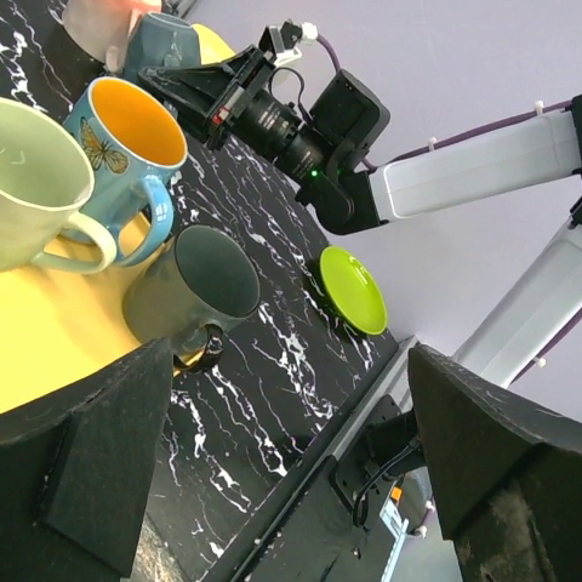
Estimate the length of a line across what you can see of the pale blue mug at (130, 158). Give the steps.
Physical size: about 13.8 cm
Endpoints: (113, 77), (150, 253)
Size in the image = sqrt((150 - 113)^2 + (253 - 77)^2) = 180 px
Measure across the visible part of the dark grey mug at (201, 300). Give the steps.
Physical size: about 7.9 cm
Endpoints: (152, 264), (233, 325)
Size in the image = sqrt((233 - 152)^2 + (325 - 264)^2) = 101 px
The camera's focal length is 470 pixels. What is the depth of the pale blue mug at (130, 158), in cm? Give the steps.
Distance from the camera = focal length * physical size / size in the image = 470 * 13.8 / 180 = 36.0 cm
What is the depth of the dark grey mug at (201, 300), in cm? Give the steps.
Distance from the camera = focal length * physical size / size in the image = 470 * 7.9 / 101 = 36.8 cm
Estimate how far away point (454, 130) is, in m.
0.719
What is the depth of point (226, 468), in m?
0.403
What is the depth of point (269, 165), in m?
0.762
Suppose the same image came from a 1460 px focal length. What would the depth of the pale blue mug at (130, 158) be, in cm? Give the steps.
Distance from the camera = focal length * physical size / size in the image = 1460 * 13.8 / 180 = 111.9 cm
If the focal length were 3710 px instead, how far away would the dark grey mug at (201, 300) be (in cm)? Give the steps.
Distance from the camera = focal length * physical size / size in the image = 3710 * 7.9 / 101 = 290.2 cm
